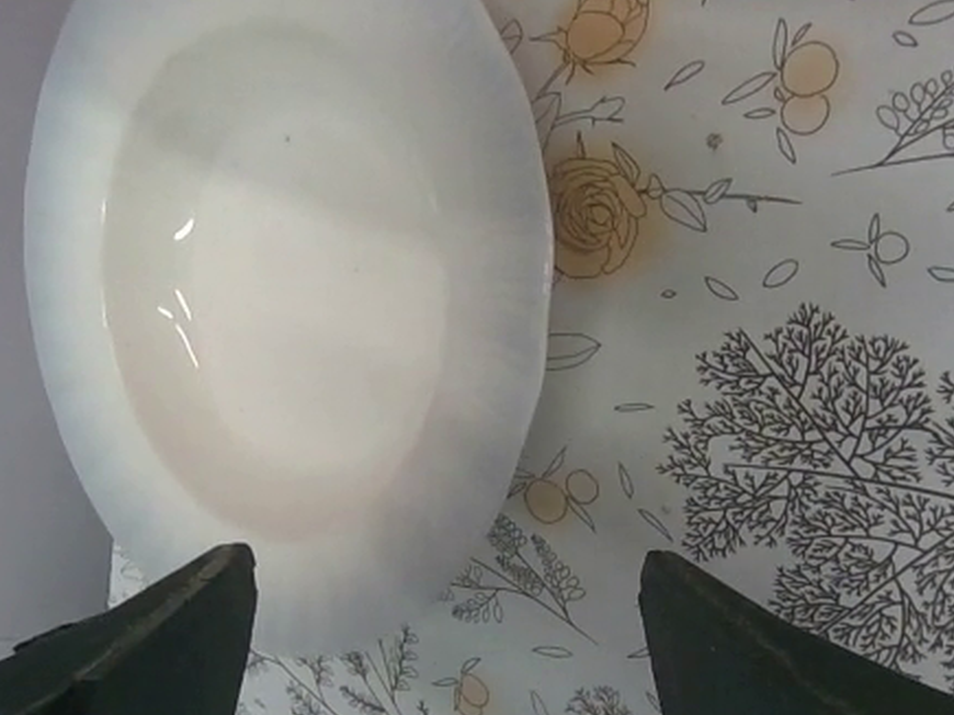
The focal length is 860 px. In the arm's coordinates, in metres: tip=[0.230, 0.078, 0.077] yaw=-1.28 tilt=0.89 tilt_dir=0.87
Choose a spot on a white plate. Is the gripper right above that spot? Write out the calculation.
White plate: at (288, 207)
Where the gripper would land: (602, 505)
Gap right in the picture ≈ -0.088 m
Gap up in the picture ≈ 0.072 m
Picture right, in the arm's axes = (cos(yaw), sin(yaw)) = (cos(-1.28), sin(-1.28)) = (0.287, -0.958)
Picture up, in the arm's axes = (-sin(yaw), cos(yaw)) = (0.958, 0.287)
Move = gap right * picture right + gap up * picture up = -0.088 * (0.287, -0.958) + 0.072 * (0.958, 0.287) = (0.044, 0.105) m
Goal = tip + move = (0.230, 0.078) + (0.044, 0.105) = (0.274, 0.183) m
Distance to move = sqrt(0.044^2 + 0.105^2) = 0.114 m
Lined up (within 0.02 m)? 0.114 >= 0.02, so no
